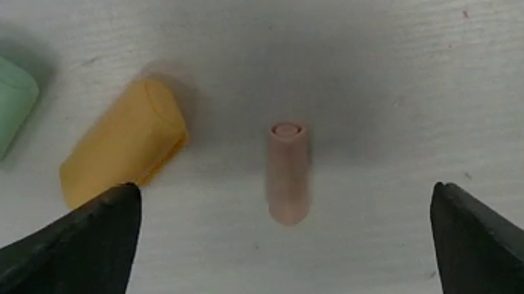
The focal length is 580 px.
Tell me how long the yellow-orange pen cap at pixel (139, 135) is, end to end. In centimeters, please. 4.3 cm
